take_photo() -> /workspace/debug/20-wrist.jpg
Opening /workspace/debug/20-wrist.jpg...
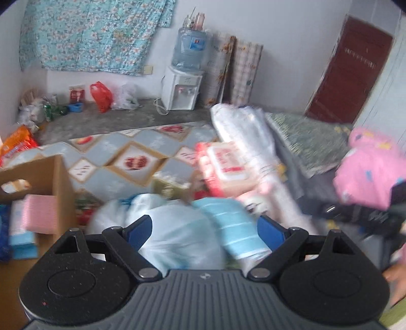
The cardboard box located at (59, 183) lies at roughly 23.5 cm from the camera.
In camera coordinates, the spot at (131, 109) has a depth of 155.4 cm.
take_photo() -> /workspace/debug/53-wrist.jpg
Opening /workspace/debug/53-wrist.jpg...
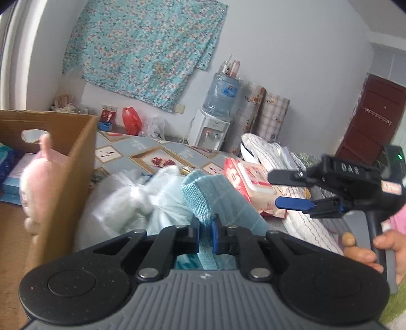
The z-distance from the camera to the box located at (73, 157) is 19.0 cm.
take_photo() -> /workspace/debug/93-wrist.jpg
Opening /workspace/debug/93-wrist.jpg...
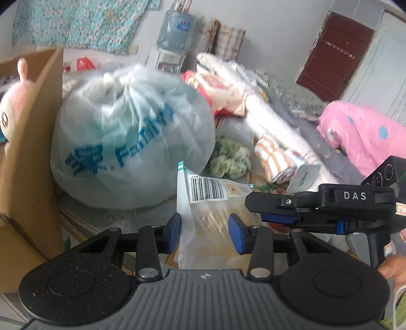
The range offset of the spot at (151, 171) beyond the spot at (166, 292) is 12.0 cm.
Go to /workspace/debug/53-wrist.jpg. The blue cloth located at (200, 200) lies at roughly 13.6 cm from the camera.
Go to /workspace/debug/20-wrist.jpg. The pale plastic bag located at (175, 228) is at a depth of 24.9 cm.
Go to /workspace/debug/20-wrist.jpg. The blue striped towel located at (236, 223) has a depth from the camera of 30.3 cm.
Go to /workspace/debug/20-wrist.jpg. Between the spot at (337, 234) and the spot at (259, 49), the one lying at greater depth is the spot at (259, 49).
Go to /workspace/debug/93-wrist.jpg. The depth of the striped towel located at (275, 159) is 28.1 cm.
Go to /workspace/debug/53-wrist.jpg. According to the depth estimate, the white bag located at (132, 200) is 18.0 cm from the camera.
